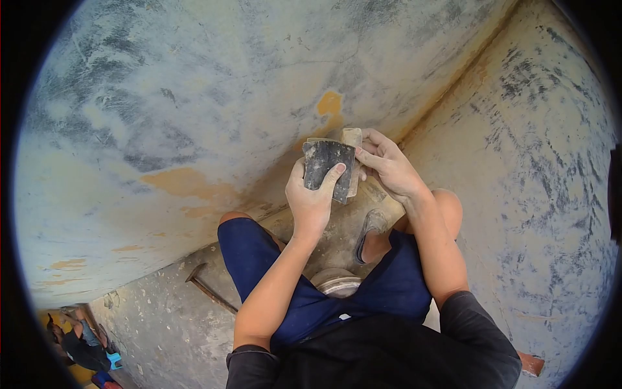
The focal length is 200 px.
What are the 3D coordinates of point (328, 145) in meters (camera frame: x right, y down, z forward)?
(0.015, -0.082, 0.326)

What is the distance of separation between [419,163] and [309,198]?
528 mm

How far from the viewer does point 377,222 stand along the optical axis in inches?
33.84

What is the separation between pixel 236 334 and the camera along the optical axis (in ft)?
0.964

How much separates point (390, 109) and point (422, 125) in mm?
242

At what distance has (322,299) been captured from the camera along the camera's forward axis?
45.6 centimetres

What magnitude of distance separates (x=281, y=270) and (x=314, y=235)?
0.085 metres

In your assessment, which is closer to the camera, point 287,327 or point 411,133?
point 287,327

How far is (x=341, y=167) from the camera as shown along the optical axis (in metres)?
0.328

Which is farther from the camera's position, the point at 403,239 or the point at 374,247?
the point at 374,247

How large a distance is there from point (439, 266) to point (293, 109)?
36.4 cm

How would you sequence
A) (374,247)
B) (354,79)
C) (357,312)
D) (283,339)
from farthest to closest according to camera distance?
(374,247), (357,312), (283,339), (354,79)

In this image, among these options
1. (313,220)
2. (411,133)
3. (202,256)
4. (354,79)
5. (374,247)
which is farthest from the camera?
(202,256)

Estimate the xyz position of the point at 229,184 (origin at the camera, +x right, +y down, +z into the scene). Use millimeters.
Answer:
(-177, -22, 366)

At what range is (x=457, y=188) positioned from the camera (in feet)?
1.667

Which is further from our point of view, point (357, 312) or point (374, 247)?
point (374, 247)

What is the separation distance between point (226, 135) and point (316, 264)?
78.6 centimetres

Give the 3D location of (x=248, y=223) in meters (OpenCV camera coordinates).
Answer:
(-0.149, 0.060, 0.401)

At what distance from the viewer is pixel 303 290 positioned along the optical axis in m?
0.438

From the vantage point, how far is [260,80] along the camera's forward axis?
0.169 m

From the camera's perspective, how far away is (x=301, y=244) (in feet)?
1.017

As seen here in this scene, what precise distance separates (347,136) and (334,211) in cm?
63.8

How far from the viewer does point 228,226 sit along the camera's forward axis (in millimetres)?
386
